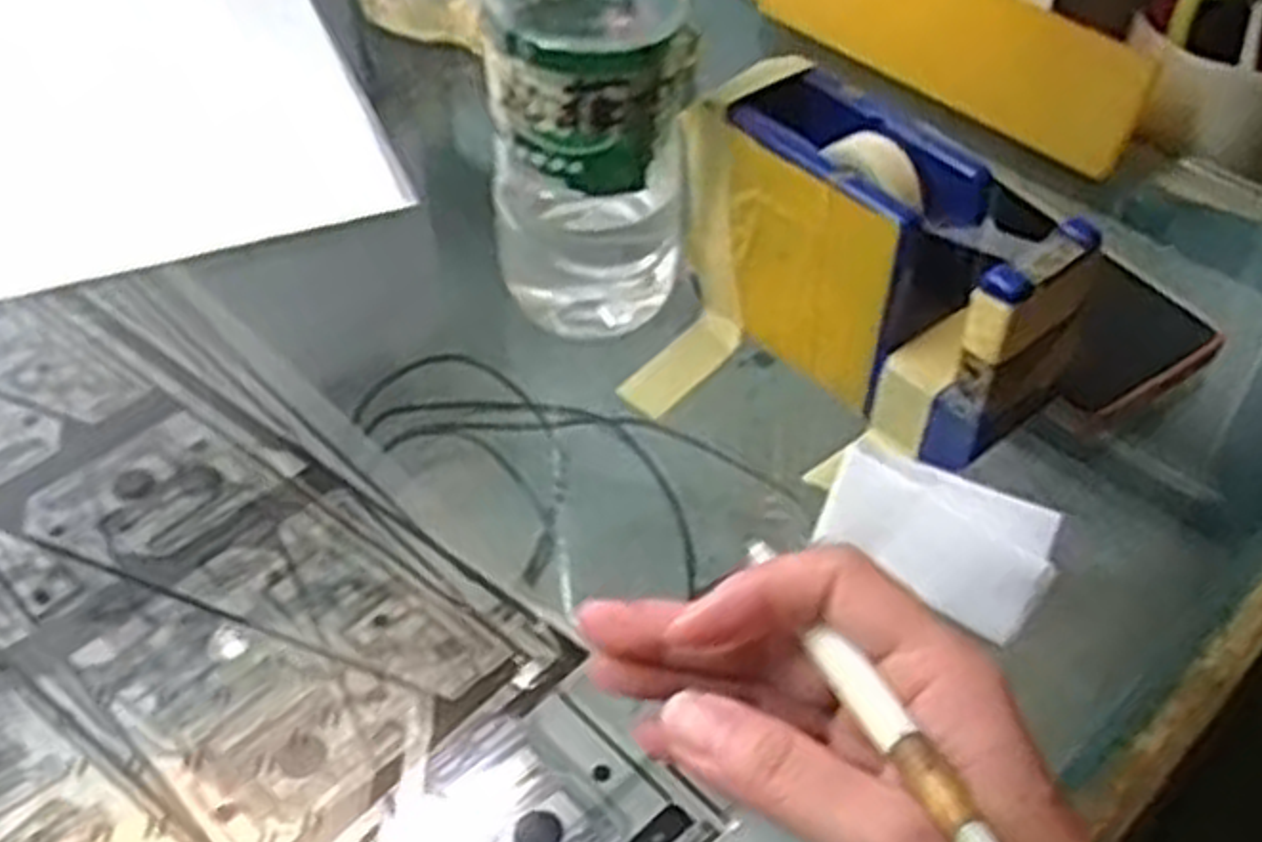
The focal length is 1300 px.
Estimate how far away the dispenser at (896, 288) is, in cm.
42.2
